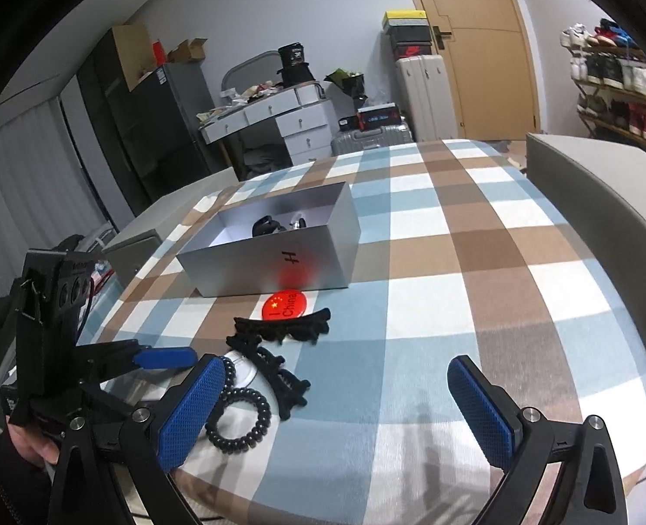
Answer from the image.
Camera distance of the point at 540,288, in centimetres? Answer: 15.9
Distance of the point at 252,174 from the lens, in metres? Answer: 2.014
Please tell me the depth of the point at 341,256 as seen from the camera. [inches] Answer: 8.8
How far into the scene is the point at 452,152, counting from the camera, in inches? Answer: 17.8
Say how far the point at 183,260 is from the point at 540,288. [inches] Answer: 13.3
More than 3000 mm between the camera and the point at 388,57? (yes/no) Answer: No.
